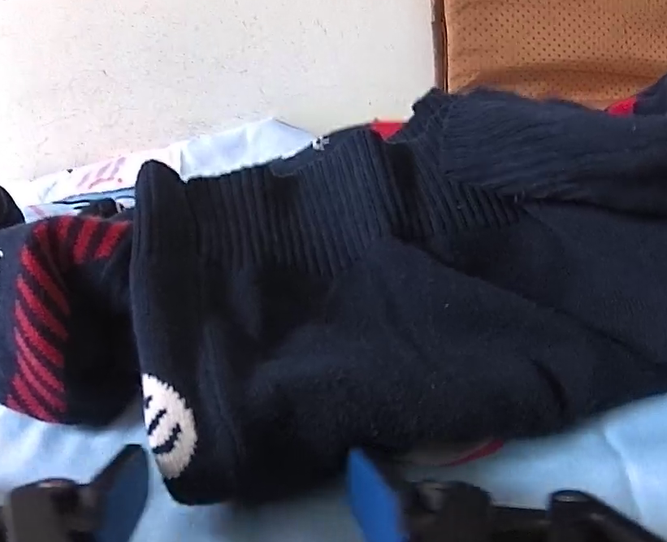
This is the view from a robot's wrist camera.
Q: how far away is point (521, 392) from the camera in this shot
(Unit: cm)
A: 16
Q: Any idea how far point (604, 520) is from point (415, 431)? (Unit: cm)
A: 8
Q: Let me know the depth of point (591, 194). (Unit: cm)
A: 18
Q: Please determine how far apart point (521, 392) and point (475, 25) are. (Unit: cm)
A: 37
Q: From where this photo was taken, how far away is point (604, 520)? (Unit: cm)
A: 8
